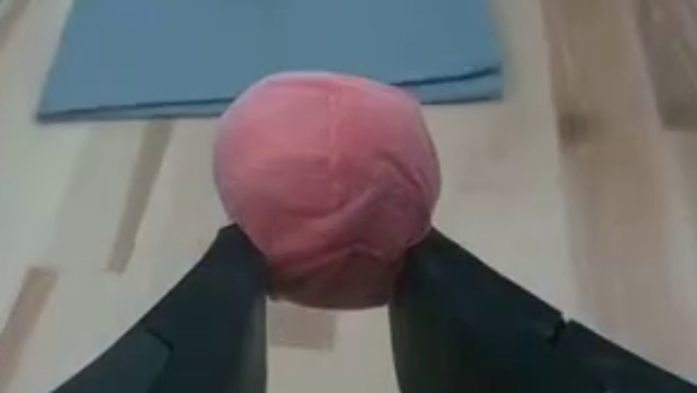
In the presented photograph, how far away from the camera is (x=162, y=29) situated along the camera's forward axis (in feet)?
1.34

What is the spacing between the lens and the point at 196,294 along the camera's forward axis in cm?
8.1

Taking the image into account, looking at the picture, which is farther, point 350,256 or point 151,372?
point 350,256

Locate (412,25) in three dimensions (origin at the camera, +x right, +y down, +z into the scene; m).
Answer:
(0.032, -0.089, 0.398)

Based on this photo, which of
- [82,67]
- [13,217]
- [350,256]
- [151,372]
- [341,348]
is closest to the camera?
[151,372]

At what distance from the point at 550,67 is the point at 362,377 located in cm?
18.2

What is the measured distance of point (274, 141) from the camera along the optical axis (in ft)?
0.32

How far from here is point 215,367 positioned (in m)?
0.07

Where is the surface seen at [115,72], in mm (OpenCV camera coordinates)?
(-123, -65, 390)

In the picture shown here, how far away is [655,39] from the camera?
38.7 centimetres

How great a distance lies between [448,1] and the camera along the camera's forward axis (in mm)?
408

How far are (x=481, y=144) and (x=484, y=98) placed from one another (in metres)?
0.03

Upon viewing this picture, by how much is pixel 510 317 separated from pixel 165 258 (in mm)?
259

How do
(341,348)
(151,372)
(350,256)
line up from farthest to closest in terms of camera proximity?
1. (341,348)
2. (350,256)
3. (151,372)

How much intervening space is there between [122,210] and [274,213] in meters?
0.26

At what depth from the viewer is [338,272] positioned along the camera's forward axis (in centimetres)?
9.8

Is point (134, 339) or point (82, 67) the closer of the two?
point (134, 339)

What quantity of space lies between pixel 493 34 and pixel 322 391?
0.20 metres

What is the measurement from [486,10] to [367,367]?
20.3cm

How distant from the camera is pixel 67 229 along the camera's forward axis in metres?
0.33

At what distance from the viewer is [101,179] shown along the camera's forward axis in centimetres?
34.9

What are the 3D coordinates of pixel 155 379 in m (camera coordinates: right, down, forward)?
(-0.016, 0.015, 0.063)

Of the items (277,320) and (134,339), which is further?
(277,320)
